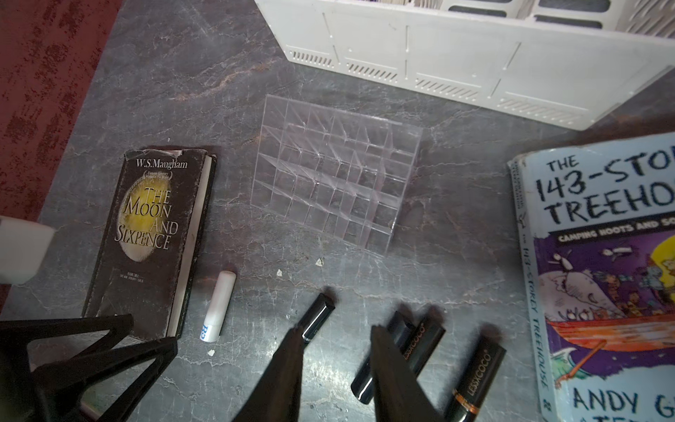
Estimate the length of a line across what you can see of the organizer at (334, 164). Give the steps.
Real span ≈ 18.2 cm
Edges: (257, 155), (403, 192)
Apparent span = √((403 - 257)² + (192 - 155)²) = 151 px
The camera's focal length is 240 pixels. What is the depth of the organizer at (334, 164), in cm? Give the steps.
Distance from the camera = focal length · real span / apparent span = 240 · 18.2 / 151 = 28.9 cm
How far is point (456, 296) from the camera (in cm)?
21.3
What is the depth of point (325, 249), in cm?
25.5
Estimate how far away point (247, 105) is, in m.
0.322
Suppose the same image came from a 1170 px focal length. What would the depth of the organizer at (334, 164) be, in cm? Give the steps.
Distance from the camera = focal length · real span / apparent span = 1170 · 18.2 / 151 = 141.0 cm
